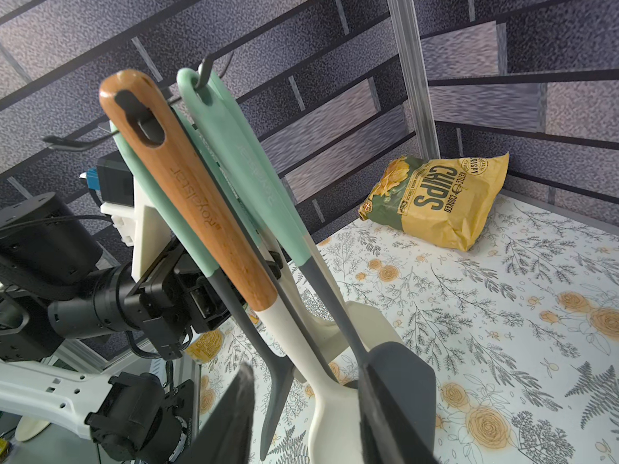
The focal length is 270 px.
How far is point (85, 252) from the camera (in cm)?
22.5
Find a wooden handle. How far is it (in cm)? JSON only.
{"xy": [171, 159], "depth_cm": 11.3}
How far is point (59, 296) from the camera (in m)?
0.220
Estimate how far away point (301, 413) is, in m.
0.399
